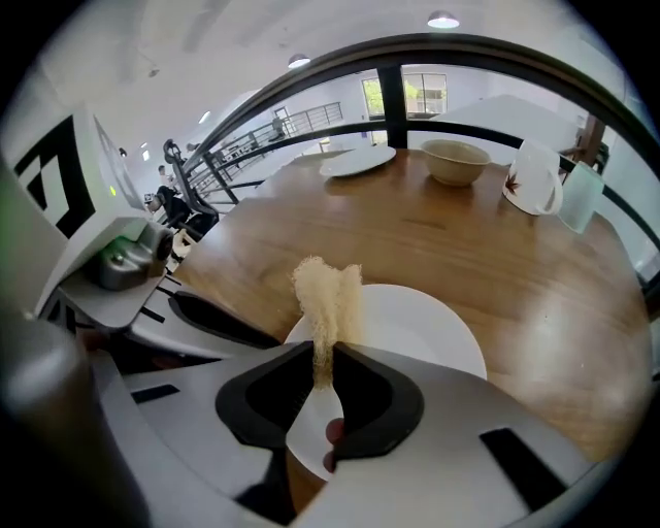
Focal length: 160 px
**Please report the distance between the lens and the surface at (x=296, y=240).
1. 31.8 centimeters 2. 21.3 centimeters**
2.

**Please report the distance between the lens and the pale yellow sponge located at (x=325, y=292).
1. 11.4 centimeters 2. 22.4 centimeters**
1.

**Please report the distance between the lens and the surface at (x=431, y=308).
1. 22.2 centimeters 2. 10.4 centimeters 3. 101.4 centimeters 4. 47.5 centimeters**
2.

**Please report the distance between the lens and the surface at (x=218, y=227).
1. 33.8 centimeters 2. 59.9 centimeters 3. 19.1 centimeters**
1.

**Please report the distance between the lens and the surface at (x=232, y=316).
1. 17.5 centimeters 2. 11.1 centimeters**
2.

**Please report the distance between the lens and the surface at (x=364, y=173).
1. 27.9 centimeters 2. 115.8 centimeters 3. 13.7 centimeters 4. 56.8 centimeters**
1.

